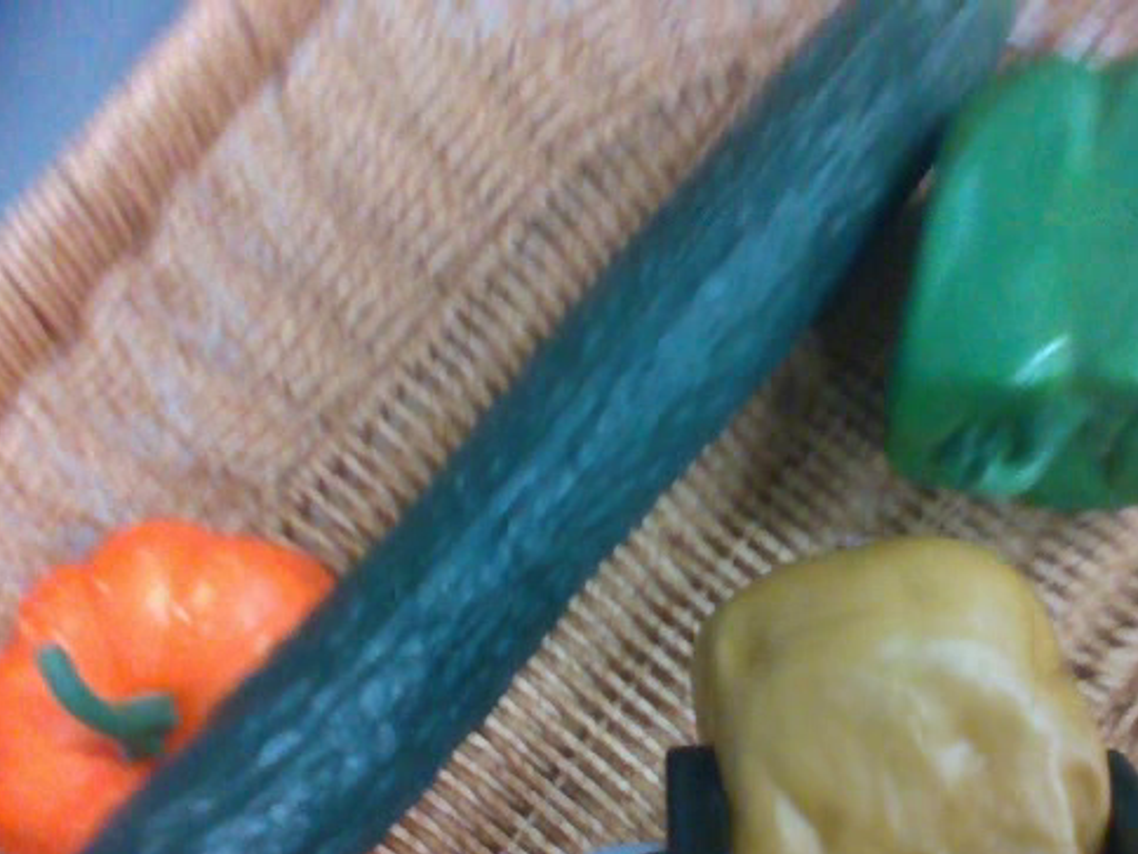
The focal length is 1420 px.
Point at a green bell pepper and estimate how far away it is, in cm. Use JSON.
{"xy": [1068, 370], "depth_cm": 25.0}
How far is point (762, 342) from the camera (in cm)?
26.2
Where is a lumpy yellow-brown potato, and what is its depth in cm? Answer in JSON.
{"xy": [896, 718], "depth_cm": 15.9}
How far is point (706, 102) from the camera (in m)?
0.32
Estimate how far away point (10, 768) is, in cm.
26.0
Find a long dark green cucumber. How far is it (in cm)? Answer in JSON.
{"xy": [342, 730], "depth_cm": 22.3}
